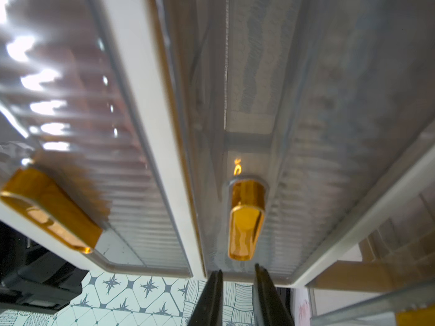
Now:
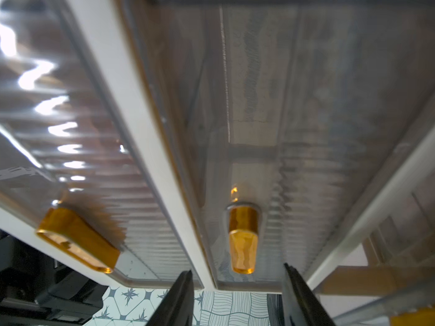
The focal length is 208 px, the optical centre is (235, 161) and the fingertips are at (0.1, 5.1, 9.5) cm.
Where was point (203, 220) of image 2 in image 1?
[199, 198]
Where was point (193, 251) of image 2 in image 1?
[185, 232]
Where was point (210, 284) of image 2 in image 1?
[200, 272]
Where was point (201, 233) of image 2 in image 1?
[197, 211]
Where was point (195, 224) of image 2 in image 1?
[192, 199]
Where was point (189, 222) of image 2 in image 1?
[185, 196]
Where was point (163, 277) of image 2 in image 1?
[149, 263]
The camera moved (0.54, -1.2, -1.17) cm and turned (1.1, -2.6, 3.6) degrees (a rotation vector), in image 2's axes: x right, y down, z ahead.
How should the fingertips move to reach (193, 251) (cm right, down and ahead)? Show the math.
Same point in image 1: (185, 232)
Lens distortion: small, but non-square pixels can throw off triangulation
Depth ≈ 10.5 cm
Right of the camera ≈ -2.1 cm
Down from the camera ≈ 4.2 cm
Offset = (right, down, depth) − fingertips = (-2.1, 4.2, 10.5) − (0.1, 5.1, 9.5) = (-2.2, -0.9, 1.0) cm
Is that point where the fingertips would close? maybe
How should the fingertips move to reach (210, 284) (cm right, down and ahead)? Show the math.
Same point in image 1: (200, 272)
Lens distortion: small, but non-square pixels can throw off triangulation
Depth ≈ 14.8 cm
Right of the camera ≈ -1.7 cm
Down from the camera ≈ 8.1 cm
Offset = (right, down, depth) − fingertips = (-1.7, 8.1, 14.8) − (0.1, 5.1, 9.5) = (-1.8, 3.0, 5.3) cm
Is that point where the fingertips would close? no
